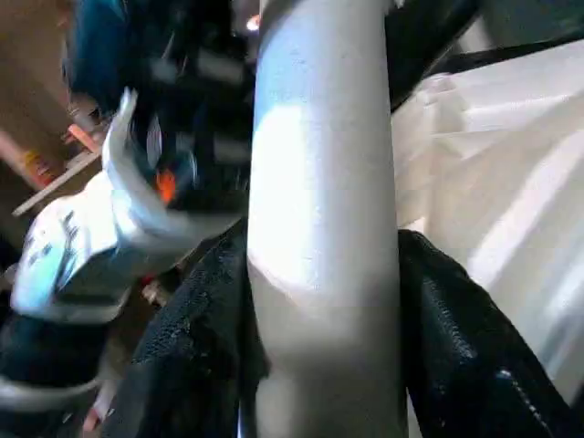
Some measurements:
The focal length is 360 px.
<question>Which object has the greater depth, the point at [211, 393] or the point at [377, 146]?</question>
<answer>point at [377, 146]</answer>
<question>Please report the distance between the lens and the point at [286, 158]. Measure in millimeters. A rough figure will do. Leave out the unit.</question>
<answer>87</answer>
<question>how far away is the shaft @ [323, 210] from the point at [212, 307]
Measure in millimeters. A rough figure will do. Leave out the unit. Write 'N/A' for anything that's not in the picture.</question>
<answer>32</answer>
